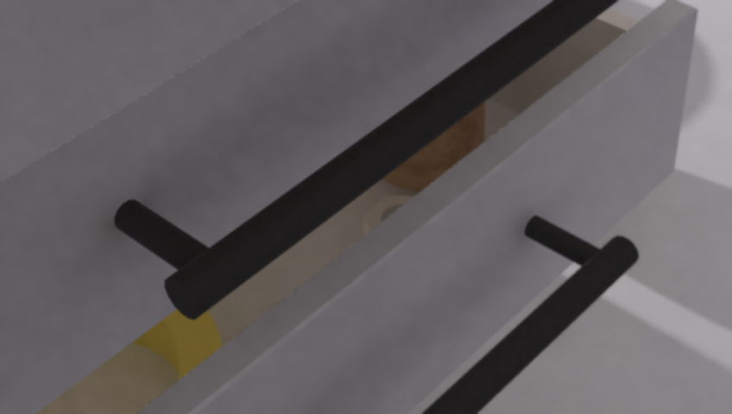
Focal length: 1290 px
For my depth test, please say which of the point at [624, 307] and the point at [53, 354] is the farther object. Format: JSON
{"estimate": "point at [624, 307]"}

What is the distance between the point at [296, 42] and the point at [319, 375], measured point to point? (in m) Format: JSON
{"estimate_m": 0.102}

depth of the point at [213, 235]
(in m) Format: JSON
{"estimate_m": 0.326}

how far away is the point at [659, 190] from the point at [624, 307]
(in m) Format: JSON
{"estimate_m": 0.088}

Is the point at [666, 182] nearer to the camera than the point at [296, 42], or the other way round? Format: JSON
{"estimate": "point at [296, 42]"}

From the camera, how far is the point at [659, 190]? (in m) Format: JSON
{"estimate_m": 0.670}

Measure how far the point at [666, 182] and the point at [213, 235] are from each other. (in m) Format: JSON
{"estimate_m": 0.400}

